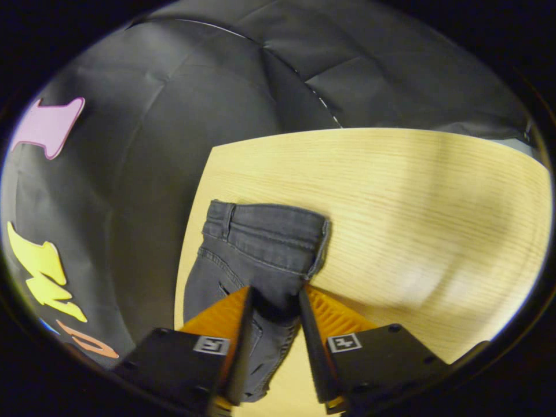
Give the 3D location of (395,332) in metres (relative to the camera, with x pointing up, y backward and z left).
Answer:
(-0.066, -0.057, -0.057)

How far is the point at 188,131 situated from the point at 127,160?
16.3 cm

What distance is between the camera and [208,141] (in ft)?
1.334

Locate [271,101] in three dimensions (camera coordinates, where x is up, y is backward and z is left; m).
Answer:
(0.329, -0.431, 0.014)

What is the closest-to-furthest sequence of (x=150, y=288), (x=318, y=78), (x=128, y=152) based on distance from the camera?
(x=128, y=152) < (x=150, y=288) < (x=318, y=78)

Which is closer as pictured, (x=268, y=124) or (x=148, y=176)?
(x=148, y=176)

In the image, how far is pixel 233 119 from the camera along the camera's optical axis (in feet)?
1.345

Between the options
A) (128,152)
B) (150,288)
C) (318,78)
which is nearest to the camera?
(128,152)

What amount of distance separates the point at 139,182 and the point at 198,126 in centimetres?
20.2

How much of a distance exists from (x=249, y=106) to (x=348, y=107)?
408mm

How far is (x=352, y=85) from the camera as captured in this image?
0.483 metres

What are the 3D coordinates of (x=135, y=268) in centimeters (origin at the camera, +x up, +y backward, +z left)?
(-16.4, -33.6, 34.8)

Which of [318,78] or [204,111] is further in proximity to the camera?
[318,78]

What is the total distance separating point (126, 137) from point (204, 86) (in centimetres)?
22.9

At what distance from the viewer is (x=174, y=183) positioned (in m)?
0.388

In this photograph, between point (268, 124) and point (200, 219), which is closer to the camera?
point (200, 219)

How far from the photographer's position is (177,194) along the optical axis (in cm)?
39.8

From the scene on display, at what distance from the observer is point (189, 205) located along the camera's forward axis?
42.3 centimetres

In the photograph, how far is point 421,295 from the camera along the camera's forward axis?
0.257 feet

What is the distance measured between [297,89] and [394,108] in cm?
38.7

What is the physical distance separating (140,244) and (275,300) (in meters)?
0.386

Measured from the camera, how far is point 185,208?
41.8 cm

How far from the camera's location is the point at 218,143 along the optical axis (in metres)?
0.419
